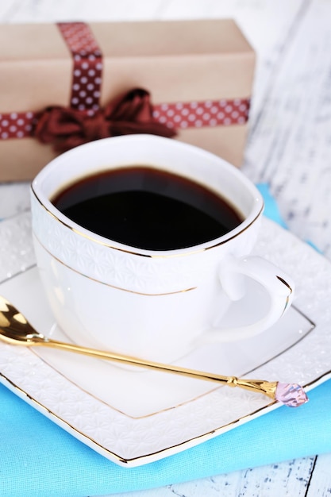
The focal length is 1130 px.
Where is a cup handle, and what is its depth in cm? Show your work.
Location: (236, 292)
Endpoints: (223, 341), (272, 263)
Apparent size = sqrt((272 - 223)^2 + (341 - 263)^2) = 92 px
True size: about 3.6 cm
Depth = focal length * true size / apparent size = 1130 * 3.6 / 92 = 44.2 cm
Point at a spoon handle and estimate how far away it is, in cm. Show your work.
Location: (188, 371)
Endpoints: (31, 343), (305, 398)
Apparent size = sqrt((305 - 31)^2 + (398 - 343)^2) = 279 px
True size: about 11.3 cm
Depth = focal length * true size / apparent size = 1130 * 11.3 / 279 = 45.8 cm
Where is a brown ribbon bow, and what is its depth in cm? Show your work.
Location: (101, 121)
Endpoints: (34, 132), (172, 129)
Apparent size = sqrt((172 - 34)^2 + (132 - 129)^2) = 138 px
True size: about 7.4 cm
Depth = focal length * true size / apparent size = 1130 * 7.4 / 138 = 60.6 cm
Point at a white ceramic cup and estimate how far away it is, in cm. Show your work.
Location: (143, 277)
Endpoints: (33, 220), (288, 306)
Apparent size = sqrt((288 - 33)^2 + (306 - 220)^2) = 269 px
True size: about 10.8 cm
Depth = focal length * true size / apparent size = 1130 * 10.8 / 269 = 45.4 cm
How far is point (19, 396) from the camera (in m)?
0.449
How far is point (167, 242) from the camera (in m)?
0.464
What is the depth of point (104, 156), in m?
0.496
